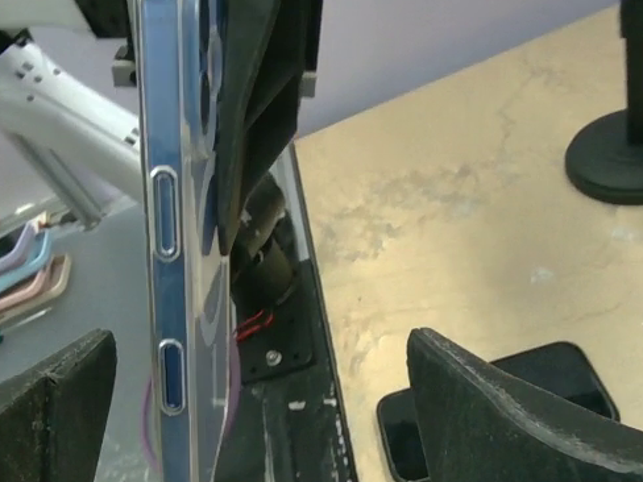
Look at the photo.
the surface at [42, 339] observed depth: 650 mm.
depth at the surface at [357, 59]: 718 mm.
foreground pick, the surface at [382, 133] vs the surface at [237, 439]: The surface at [237, 439].
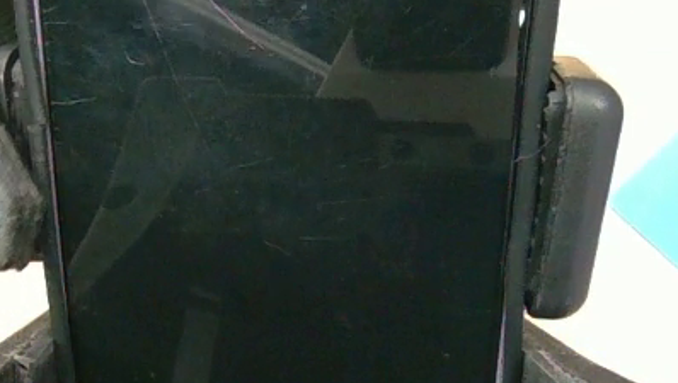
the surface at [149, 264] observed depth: 107 mm.
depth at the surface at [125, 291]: 109 mm.
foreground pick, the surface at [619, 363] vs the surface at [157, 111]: The surface at [157, 111].
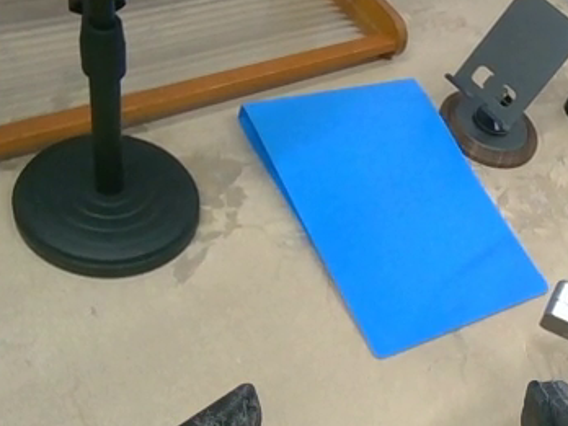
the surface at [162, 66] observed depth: 597 mm.
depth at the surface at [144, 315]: 454 mm.
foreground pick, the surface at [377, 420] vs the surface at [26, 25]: The surface at [377, 420].
